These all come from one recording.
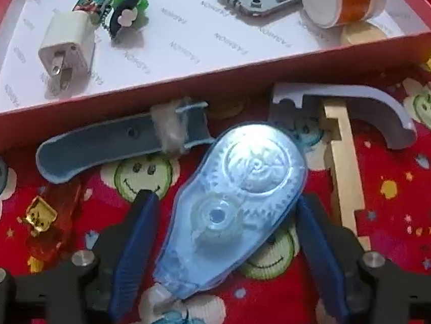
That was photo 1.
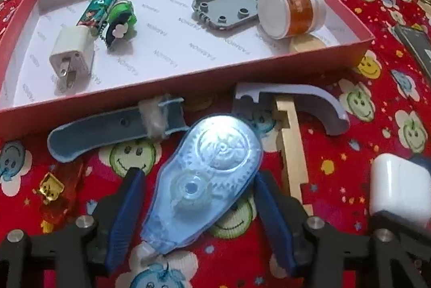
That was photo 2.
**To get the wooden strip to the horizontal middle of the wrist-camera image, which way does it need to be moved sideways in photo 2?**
Left.

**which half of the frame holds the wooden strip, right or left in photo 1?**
Right.

